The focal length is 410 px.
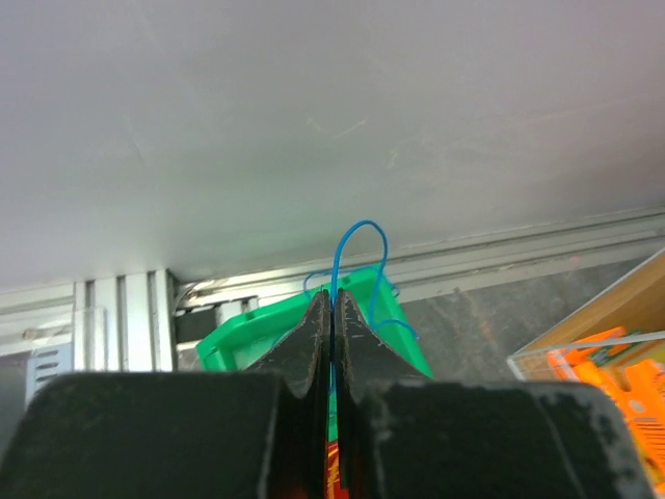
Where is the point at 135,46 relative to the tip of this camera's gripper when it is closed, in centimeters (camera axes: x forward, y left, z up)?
(2.8, 8.7, 10.9)

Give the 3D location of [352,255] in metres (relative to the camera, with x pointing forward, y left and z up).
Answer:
(0.491, -0.016, -0.006)

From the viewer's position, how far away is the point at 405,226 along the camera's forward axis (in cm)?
44.6

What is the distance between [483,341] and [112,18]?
0.416 metres

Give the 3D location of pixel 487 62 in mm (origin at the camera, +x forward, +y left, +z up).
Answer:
(234, -86, 109)

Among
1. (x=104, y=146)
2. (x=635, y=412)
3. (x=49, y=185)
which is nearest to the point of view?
(x=104, y=146)

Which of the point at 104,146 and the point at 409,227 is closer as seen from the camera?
the point at 104,146

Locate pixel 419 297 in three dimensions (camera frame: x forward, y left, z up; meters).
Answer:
(0.448, -0.088, -0.052)

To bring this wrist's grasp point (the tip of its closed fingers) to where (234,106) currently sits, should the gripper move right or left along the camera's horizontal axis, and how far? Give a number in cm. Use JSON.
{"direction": "left", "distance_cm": 5.5}

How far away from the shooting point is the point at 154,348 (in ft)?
1.296

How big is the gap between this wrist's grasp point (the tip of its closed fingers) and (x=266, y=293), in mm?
315

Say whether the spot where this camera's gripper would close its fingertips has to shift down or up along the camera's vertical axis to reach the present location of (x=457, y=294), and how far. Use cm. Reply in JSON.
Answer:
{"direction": "down", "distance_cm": 3.0}

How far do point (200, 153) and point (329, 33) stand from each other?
0.112 meters

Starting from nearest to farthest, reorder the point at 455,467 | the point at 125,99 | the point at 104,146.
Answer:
the point at 455,467
the point at 125,99
the point at 104,146

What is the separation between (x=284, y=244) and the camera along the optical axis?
0.422 meters

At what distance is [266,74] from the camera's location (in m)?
0.208

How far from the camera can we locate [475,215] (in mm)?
460

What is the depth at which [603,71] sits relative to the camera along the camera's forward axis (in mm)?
264

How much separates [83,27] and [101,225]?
181 millimetres

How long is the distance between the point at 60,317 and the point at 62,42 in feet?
1.020

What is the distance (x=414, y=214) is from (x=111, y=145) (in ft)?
0.923

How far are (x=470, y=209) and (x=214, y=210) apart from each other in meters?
0.268

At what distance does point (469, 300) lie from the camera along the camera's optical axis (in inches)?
17.79

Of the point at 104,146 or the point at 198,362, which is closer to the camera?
the point at 104,146

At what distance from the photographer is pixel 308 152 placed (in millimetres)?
279

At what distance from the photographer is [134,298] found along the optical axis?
1.335ft

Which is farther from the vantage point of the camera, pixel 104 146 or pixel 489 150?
pixel 489 150
